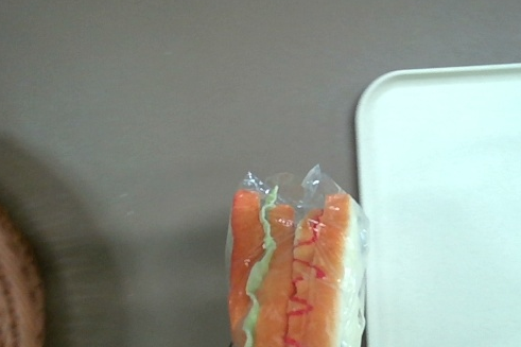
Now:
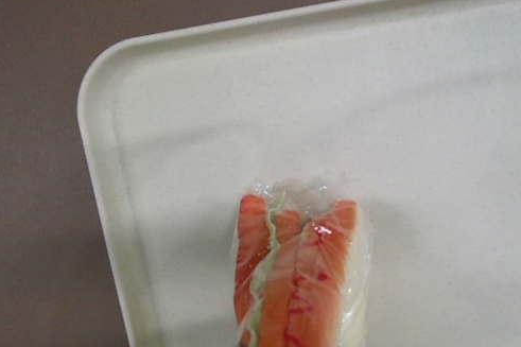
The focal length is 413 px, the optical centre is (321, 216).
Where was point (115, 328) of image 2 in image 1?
hidden
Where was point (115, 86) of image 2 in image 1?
[376, 98]
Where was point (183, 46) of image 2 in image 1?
[425, 77]
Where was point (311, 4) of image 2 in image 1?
[511, 60]
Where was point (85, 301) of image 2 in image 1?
hidden
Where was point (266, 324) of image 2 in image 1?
moved
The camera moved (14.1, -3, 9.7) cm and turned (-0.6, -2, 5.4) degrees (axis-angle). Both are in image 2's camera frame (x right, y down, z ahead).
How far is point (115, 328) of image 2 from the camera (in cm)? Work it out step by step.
Same point in image 1: hidden, so can't triangulate
Estimated depth ≈ 21.8 cm
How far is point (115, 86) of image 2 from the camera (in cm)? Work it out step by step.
Same point in image 1: (376, 98)
Lens distortion: small
Corrected for the turn = (376, 98) rotated by (0.6, 2, -5.4) degrees = (379, 87)
Parallax in x = 379 − 115 = 264 px
Pixels from centre = 379 − 321 = 58 px
Depth = (focal length × move right − pixels from centre × move ahead) ÷ parallax = (413 × 14.1 − 58 × 9.7) ÷ 264 = (5823.3 − 562.6) ÷ 264 = 5260.7 ÷ 264 = 19.9 cm
